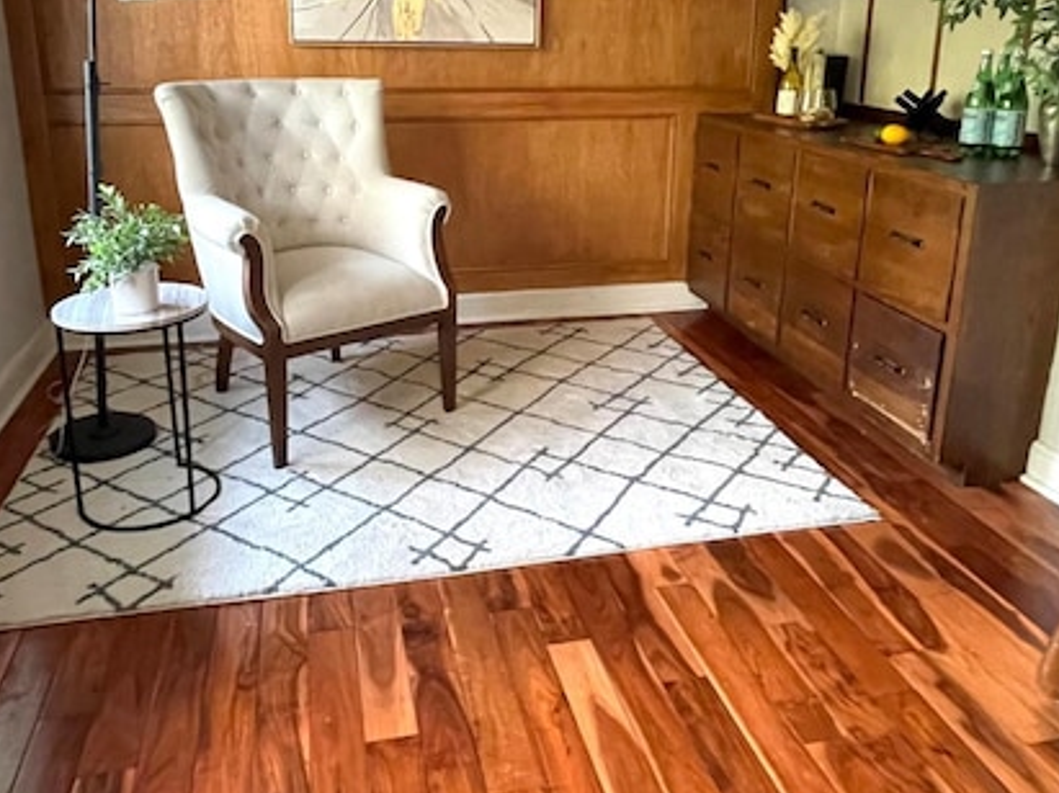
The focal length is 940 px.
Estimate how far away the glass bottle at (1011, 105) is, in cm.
275.6
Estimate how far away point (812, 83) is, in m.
3.58
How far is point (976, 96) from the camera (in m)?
2.82
